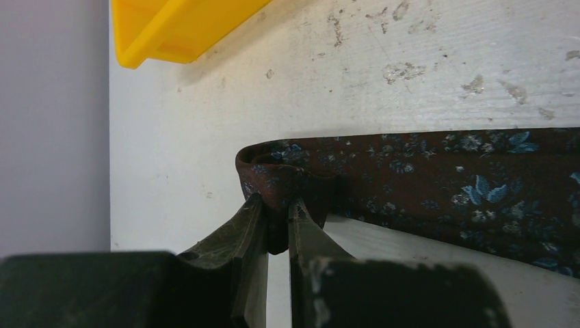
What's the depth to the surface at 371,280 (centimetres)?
About 3.2 cm.
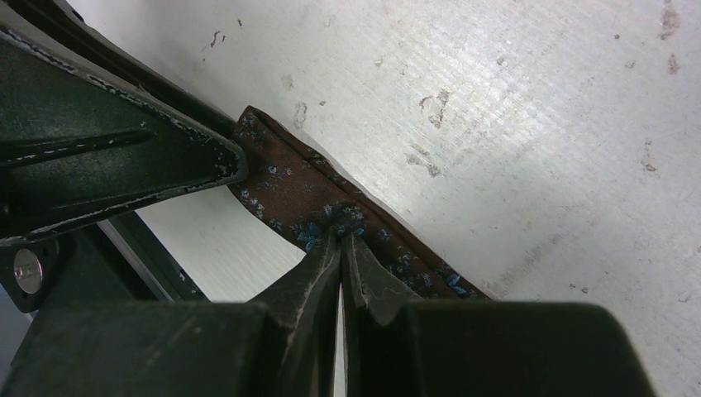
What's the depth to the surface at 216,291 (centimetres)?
About 18.8 cm.
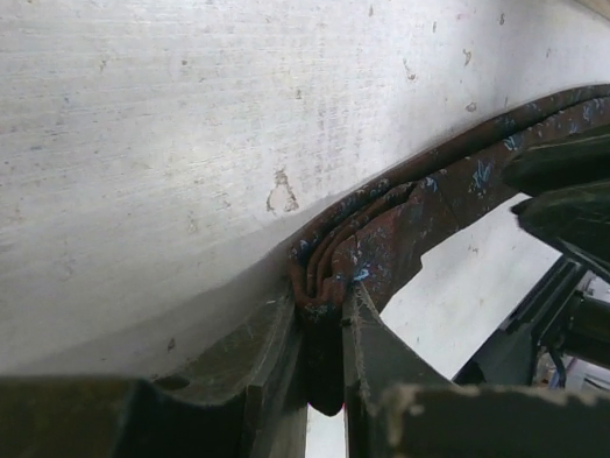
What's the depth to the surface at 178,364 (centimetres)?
About 12.9 cm.
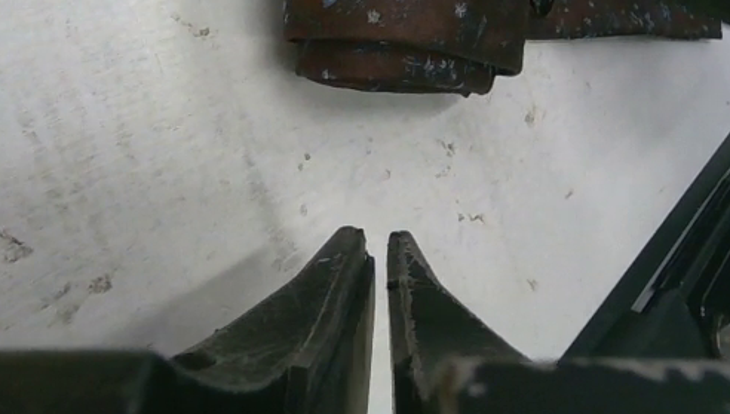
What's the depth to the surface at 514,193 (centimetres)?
About 26.0 cm.
